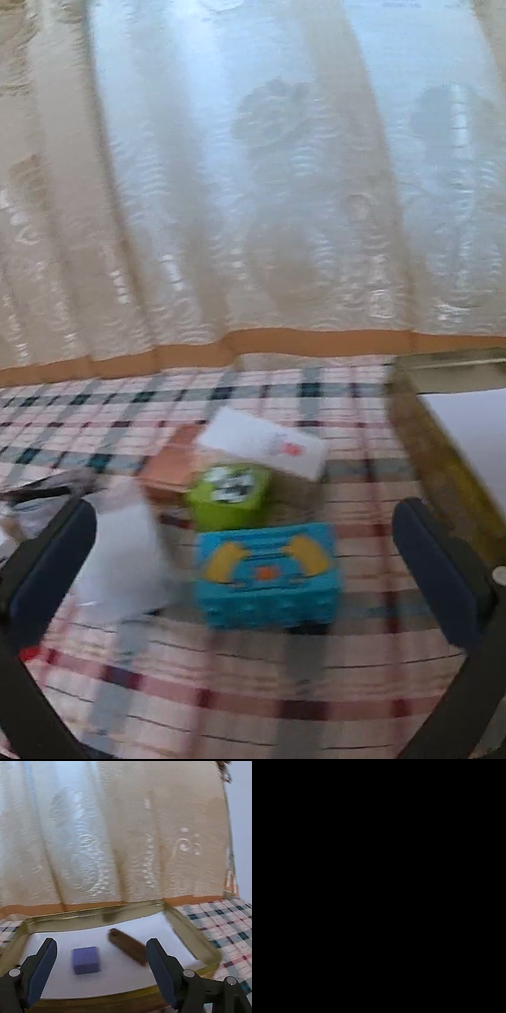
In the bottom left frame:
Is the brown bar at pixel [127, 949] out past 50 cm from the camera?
no
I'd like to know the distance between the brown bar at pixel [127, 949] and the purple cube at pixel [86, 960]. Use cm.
6.7
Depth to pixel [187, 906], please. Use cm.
39.4
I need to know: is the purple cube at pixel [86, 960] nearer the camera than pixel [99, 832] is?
yes
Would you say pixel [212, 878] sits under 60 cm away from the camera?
yes
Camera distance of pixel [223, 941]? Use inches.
9.8
